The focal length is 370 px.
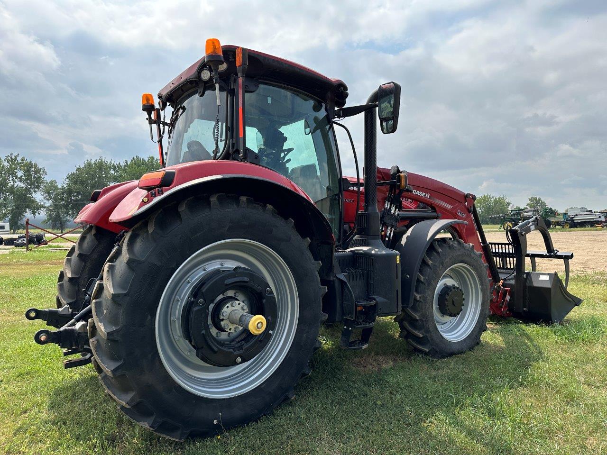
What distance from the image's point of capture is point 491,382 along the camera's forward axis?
9.58 ft

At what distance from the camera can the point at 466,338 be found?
3.75 m

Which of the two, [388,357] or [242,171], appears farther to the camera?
[388,357]

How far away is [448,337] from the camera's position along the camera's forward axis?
12.3ft

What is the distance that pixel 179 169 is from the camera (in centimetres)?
214

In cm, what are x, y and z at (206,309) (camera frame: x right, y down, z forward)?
(-56, 48, 217)

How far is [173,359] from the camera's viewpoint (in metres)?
2.21

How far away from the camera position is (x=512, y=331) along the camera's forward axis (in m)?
4.24

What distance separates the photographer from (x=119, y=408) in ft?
6.64

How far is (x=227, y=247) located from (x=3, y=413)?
6.26 feet

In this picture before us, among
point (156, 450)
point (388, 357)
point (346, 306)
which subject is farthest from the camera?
point (388, 357)

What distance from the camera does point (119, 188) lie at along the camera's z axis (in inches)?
128

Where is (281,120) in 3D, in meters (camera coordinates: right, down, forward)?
(-0.17, -0.86, 3.02)

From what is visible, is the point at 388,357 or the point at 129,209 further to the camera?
the point at 388,357

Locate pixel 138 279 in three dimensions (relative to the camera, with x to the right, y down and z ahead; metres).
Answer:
(-0.86, 0.27, 1.95)

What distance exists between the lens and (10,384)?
2951 mm

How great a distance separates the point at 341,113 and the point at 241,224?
5.72 ft

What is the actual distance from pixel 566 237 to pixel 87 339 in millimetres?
29972

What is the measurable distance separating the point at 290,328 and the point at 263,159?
1274 millimetres

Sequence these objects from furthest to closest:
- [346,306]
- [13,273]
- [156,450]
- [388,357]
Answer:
[13,273], [388,357], [346,306], [156,450]

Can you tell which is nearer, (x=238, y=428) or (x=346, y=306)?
(x=238, y=428)

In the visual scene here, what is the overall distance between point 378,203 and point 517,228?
1.95 m

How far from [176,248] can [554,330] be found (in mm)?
4181
